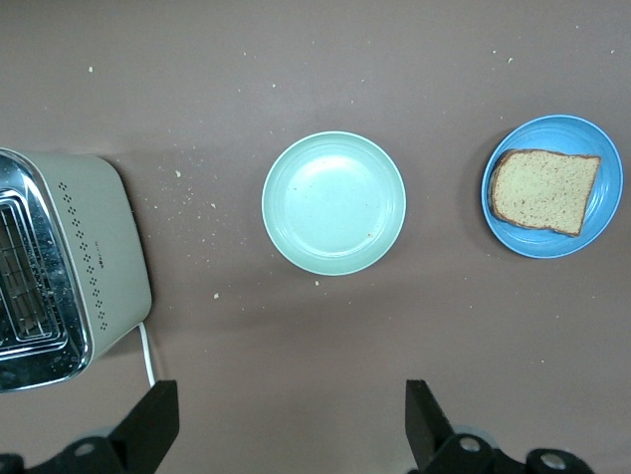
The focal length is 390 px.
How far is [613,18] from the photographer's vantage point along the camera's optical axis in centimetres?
51.8

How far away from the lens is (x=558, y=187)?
527mm

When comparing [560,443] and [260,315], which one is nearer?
[260,315]

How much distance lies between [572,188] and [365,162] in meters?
0.288

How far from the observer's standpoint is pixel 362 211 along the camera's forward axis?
0.550 m

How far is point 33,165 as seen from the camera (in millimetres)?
373

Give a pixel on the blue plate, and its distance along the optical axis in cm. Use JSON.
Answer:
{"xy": [605, 222], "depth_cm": 54.1}

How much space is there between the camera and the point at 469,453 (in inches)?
3.89

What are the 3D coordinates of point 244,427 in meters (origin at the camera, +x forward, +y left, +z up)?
(0.609, 0.113, -0.304)

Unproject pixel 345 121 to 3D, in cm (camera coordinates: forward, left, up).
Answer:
(53.5, -4.2, 15.9)

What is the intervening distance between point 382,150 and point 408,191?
0.246 ft

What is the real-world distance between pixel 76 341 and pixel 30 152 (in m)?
0.198

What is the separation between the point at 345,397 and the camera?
0.601 meters

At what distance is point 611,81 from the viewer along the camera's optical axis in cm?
53.0

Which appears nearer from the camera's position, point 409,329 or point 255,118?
point 255,118

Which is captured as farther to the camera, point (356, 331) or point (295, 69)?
point (356, 331)

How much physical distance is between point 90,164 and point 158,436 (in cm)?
44.1

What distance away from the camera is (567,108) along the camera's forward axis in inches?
21.09
